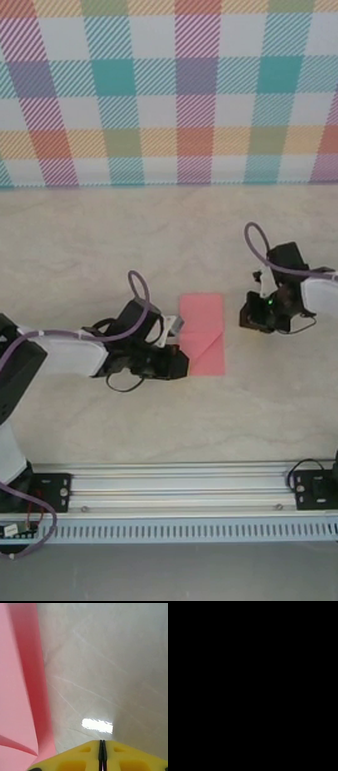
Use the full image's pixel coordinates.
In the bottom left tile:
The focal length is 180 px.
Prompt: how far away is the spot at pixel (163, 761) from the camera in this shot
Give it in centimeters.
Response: 6.5

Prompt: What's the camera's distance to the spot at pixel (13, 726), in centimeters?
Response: 13.3

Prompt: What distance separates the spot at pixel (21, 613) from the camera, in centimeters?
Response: 10.7

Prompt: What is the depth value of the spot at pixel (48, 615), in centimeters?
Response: 9.7

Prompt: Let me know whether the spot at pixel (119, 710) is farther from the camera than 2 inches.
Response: yep

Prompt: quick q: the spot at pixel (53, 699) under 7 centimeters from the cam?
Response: nope

